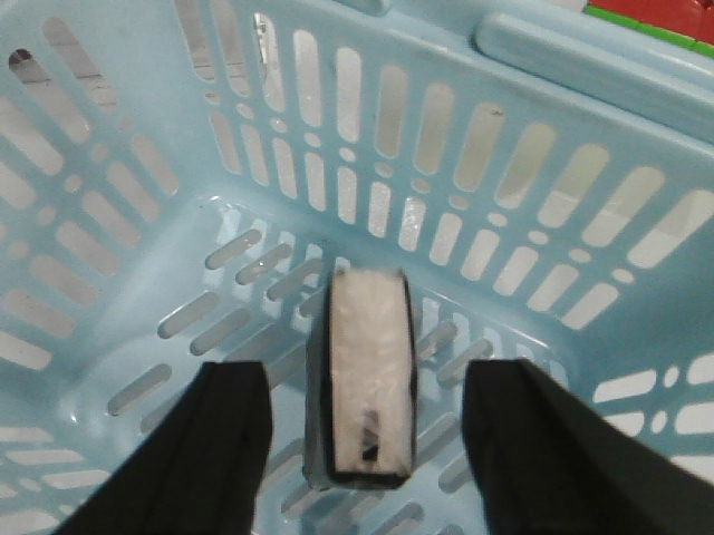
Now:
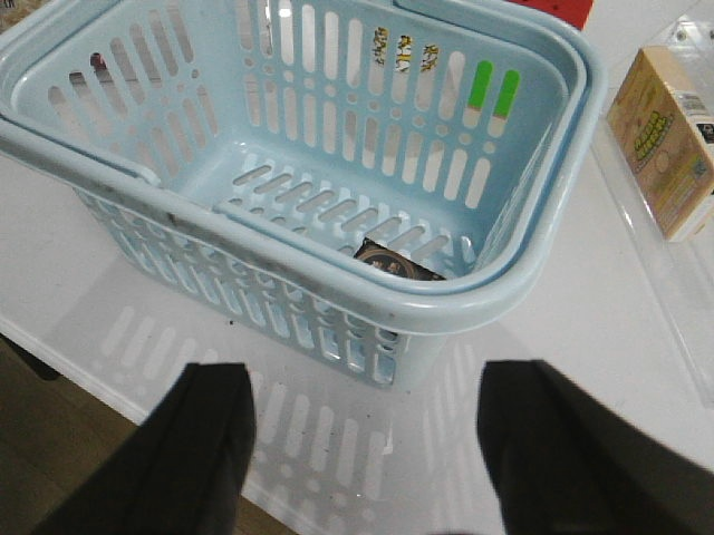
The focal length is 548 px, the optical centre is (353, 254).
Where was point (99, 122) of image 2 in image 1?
out of view
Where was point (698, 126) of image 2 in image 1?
out of view
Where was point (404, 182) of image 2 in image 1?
[463, 276]
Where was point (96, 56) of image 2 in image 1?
out of view
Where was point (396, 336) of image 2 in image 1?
out of view
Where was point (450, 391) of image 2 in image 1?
out of view
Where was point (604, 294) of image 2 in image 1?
out of view
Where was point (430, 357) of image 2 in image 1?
out of view
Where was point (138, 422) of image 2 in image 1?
out of view
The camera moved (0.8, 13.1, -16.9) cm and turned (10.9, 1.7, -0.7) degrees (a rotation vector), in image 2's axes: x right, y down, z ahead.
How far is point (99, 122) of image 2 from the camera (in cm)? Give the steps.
Match in image 1: out of view, so can't triangulate
Estimated depth ≈ 37.2 cm
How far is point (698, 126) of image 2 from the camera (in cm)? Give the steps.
Match in image 1: out of view, so can't triangulate
Estimated depth ≈ 42.7 cm
